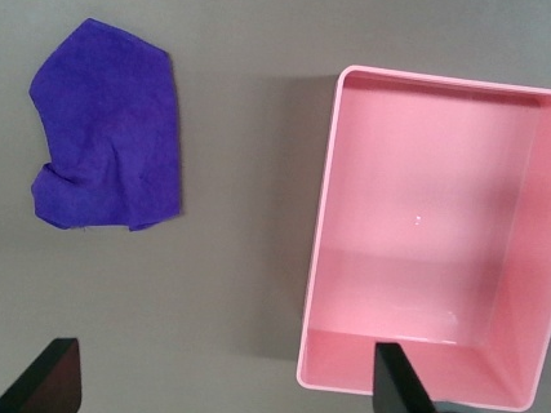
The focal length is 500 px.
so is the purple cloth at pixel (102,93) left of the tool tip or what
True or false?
true
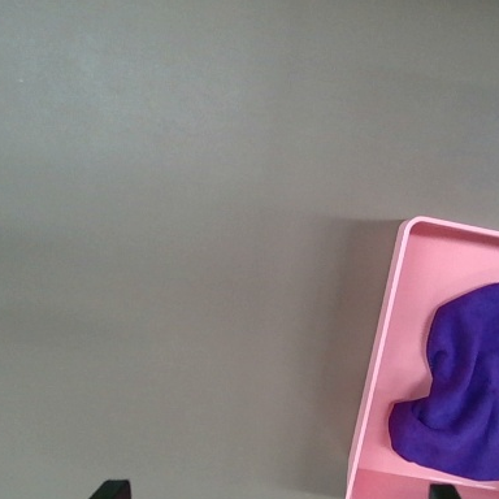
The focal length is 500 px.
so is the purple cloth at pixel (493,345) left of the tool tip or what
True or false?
false
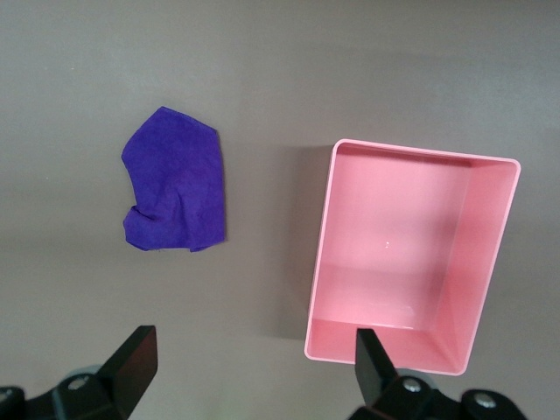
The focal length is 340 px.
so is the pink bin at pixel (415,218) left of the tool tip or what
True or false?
false
